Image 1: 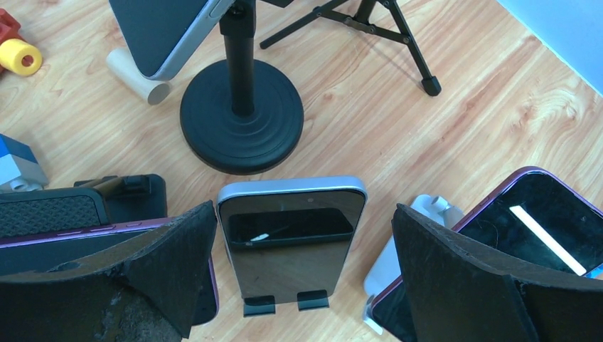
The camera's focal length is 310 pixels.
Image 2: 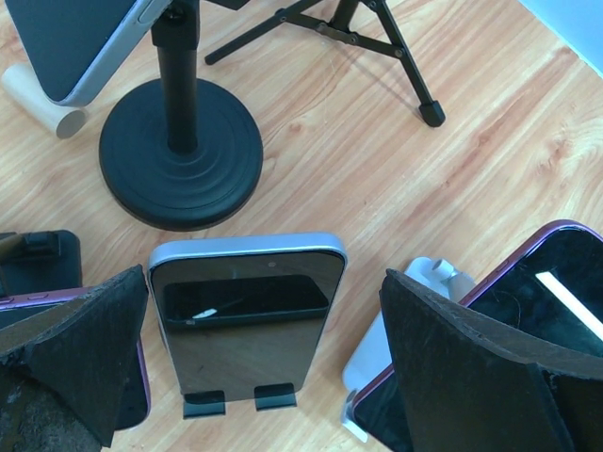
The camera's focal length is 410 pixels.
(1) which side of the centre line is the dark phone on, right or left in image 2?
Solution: right
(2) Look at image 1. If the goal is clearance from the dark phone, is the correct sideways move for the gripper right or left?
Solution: left
